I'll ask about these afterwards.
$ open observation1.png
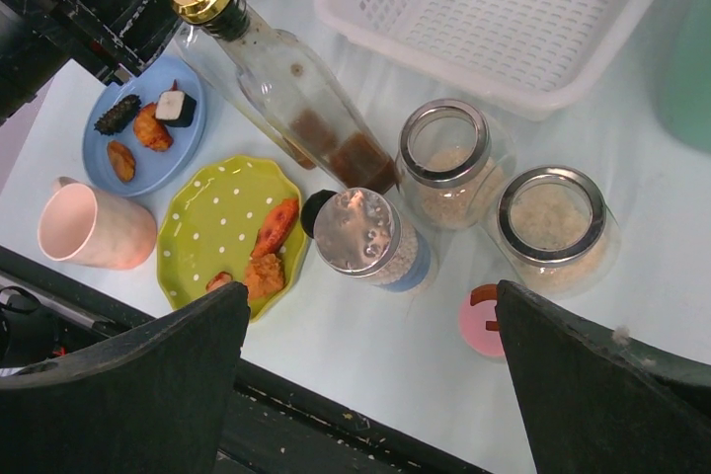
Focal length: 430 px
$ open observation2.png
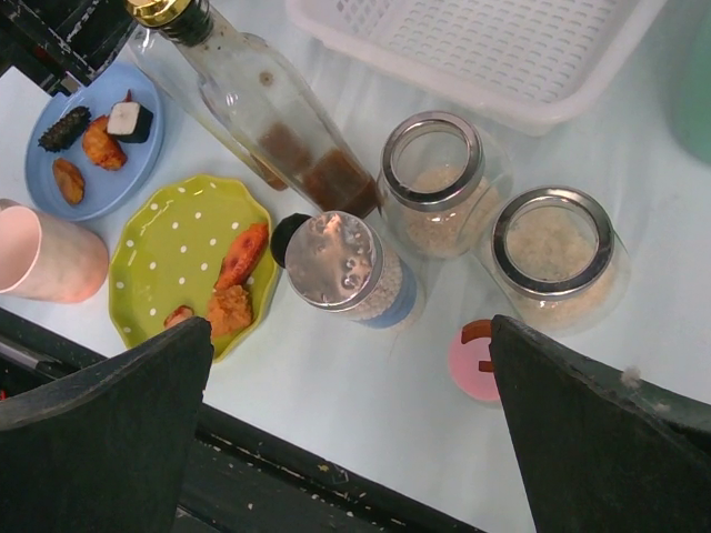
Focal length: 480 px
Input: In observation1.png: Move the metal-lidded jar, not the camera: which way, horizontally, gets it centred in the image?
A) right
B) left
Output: B
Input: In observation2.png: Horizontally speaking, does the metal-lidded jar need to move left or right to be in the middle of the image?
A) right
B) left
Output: B
